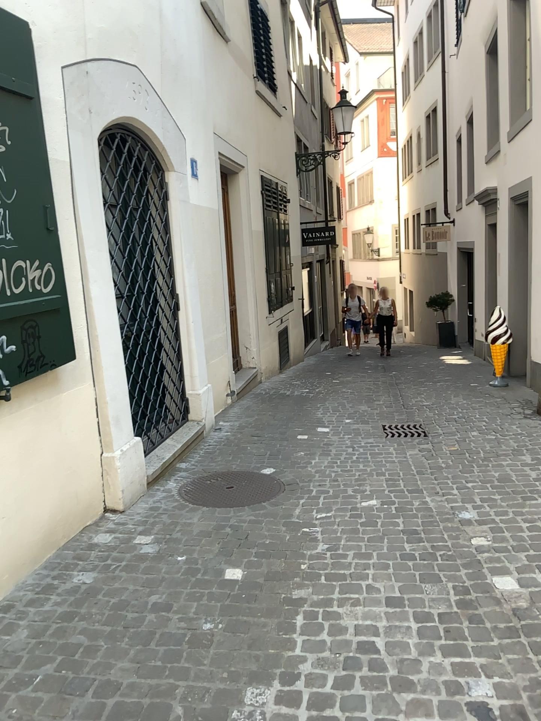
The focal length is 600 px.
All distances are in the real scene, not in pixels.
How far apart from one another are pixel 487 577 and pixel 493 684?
70 cm

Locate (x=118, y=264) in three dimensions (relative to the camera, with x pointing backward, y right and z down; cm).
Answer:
(-404, -103, -63)

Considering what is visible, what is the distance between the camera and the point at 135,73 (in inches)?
160

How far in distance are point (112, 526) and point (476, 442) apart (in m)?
2.78

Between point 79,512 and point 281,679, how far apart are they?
1.69 metres

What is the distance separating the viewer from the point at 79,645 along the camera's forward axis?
235cm

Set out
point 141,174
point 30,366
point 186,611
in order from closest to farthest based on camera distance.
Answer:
point 186,611, point 30,366, point 141,174

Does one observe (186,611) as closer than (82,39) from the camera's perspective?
Yes

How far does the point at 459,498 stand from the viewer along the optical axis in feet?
11.8

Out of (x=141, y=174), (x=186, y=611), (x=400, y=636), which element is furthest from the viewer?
(x=141, y=174)

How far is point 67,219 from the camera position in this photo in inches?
129

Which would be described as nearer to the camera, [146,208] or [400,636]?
[400,636]

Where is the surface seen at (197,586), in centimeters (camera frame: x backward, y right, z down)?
(-276, -34, 104)

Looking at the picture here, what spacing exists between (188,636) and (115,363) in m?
1.81

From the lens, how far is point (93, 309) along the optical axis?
354cm

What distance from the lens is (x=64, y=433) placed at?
10.6ft

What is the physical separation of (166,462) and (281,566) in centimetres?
184

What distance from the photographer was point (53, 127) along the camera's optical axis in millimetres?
3145

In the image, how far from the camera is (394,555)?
296 centimetres

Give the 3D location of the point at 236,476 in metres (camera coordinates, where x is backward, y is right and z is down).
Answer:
(-4.26, -0.25, 0.83)

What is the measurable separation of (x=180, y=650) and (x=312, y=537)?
1.11m

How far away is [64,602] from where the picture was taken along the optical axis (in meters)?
2.64
